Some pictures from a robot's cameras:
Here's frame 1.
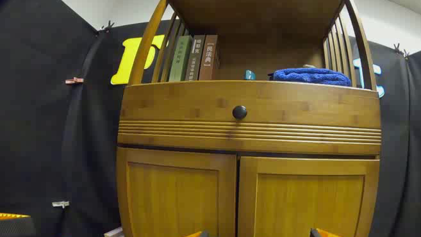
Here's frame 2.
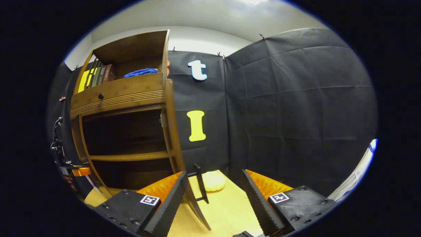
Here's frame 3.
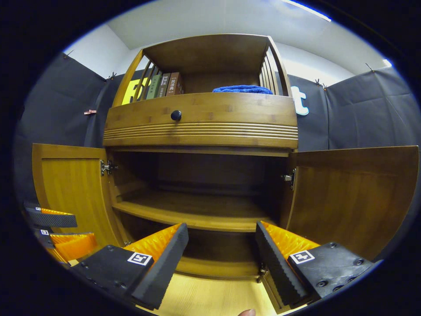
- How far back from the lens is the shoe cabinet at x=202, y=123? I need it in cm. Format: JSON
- {"result_cm": 11.8}
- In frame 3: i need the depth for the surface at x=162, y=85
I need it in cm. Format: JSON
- {"result_cm": 20.8}
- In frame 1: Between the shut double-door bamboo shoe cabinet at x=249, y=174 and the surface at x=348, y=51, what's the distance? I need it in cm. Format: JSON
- {"result_cm": 62.5}
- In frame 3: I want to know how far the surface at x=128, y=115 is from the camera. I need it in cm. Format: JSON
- {"result_cm": 13.2}
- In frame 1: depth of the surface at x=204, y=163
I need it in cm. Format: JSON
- {"result_cm": 38.3}
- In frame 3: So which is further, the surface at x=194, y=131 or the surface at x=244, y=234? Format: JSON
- {"result": "surface at x=244, y=234"}
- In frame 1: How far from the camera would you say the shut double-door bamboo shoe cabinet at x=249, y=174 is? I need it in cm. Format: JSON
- {"result_cm": 35.4}
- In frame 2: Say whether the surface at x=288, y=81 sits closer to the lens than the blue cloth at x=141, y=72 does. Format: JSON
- {"result": false}
